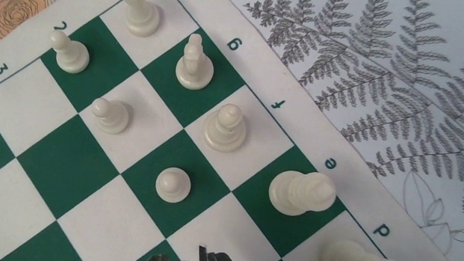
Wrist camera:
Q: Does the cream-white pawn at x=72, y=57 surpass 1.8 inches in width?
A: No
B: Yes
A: A
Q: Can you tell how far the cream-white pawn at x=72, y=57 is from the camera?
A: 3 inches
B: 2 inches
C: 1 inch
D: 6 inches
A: D
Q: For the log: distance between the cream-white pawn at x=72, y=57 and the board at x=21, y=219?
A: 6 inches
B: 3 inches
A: B
